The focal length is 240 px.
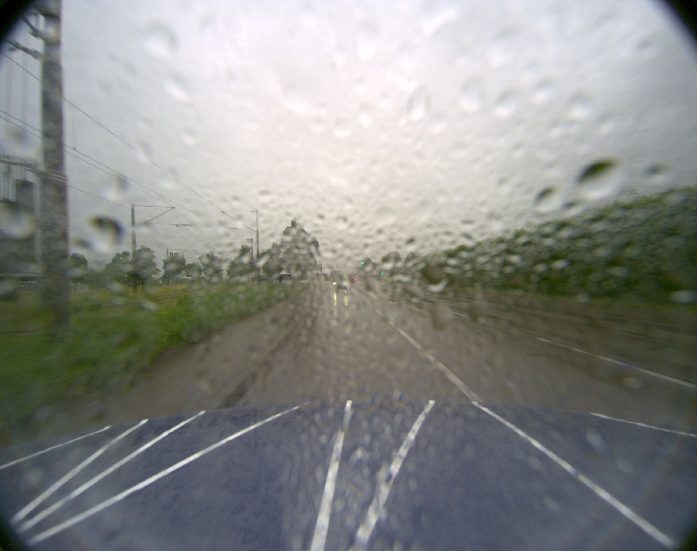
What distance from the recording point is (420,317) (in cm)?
931

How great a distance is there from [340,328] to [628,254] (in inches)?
433

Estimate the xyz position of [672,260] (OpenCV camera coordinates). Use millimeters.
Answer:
(10331, -563, 7825)

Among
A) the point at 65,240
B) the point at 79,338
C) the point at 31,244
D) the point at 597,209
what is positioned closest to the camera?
the point at 31,244

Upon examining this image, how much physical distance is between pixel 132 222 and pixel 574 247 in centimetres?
2786

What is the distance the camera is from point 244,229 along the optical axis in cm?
2079

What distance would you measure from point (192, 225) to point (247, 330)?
1697 cm

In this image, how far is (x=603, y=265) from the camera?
9.82 metres

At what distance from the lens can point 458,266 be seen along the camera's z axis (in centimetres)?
2253

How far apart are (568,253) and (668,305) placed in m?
3.87

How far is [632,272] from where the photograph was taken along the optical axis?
9.23m

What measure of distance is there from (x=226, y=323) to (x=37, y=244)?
398cm

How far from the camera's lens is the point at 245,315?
8394 mm

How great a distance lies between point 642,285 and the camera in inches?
346

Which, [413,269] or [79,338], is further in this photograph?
[413,269]

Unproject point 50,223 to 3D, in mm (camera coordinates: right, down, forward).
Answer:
(-5233, -946, 4274)

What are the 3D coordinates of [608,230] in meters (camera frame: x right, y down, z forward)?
(10.22, -1.89, 9.66)

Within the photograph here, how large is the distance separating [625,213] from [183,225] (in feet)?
84.9

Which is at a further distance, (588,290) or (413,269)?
(413,269)

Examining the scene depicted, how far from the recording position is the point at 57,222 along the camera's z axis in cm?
434

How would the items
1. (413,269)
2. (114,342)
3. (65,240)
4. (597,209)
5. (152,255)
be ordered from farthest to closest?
(152,255), (413,269), (597,209), (114,342), (65,240)

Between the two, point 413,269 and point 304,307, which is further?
point 413,269

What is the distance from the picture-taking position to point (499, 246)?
16.5 meters
